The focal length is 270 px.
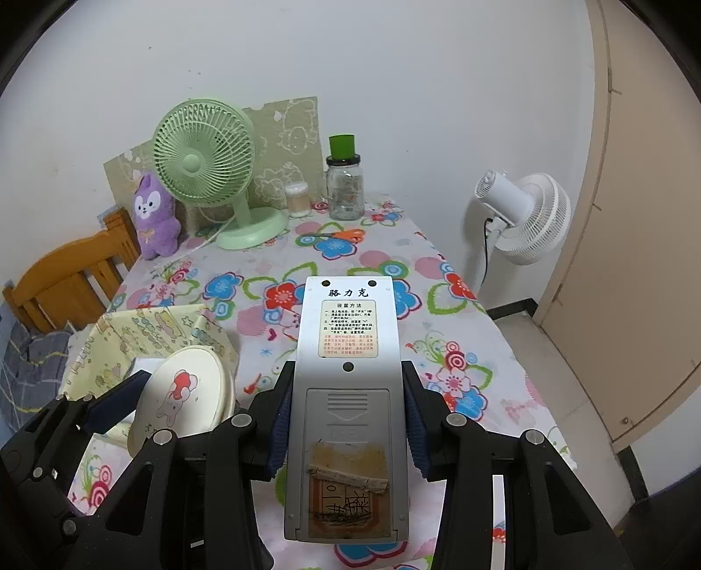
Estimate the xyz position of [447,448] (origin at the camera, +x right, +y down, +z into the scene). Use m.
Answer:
(0.030, 0.044, 0.068)

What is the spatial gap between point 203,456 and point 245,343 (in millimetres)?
294

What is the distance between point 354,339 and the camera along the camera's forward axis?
11.1cm

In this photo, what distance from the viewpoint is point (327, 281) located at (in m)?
0.131

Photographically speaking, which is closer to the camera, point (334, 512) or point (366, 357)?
point (334, 512)

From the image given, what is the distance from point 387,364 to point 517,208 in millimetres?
697

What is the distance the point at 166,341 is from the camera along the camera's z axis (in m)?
0.283

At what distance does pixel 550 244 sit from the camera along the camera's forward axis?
0.529 m

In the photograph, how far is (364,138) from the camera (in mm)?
585

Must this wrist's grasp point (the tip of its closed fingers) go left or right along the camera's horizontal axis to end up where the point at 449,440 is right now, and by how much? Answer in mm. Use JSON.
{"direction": "right", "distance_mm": 30}

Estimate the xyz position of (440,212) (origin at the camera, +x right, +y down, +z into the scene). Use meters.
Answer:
(0.287, -0.271, 0.768)

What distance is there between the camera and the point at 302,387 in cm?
9.9

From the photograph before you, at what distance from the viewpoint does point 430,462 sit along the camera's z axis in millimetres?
65

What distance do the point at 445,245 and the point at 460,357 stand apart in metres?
0.637

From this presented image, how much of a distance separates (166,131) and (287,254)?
0.335m

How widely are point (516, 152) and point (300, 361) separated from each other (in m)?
0.932

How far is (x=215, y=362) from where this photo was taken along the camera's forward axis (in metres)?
0.117

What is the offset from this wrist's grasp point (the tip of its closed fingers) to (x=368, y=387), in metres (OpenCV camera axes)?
(0.007, -0.003, -0.031)

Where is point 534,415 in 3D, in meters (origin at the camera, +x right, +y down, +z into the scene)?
(0.210, 0.129, 0.230)

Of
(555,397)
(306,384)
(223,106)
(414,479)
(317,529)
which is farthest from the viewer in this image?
(555,397)

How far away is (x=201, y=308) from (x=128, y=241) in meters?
0.562

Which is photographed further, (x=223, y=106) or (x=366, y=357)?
(x=223, y=106)

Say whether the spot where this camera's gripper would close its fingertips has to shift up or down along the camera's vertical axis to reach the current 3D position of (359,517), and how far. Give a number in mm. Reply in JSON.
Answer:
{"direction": "down", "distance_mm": 36}

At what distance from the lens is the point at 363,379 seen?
10.1cm

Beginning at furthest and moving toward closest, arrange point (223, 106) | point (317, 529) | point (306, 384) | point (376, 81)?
1. point (376, 81)
2. point (223, 106)
3. point (306, 384)
4. point (317, 529)

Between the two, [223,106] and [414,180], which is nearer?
[223,106]

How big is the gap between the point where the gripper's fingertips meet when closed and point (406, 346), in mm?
205
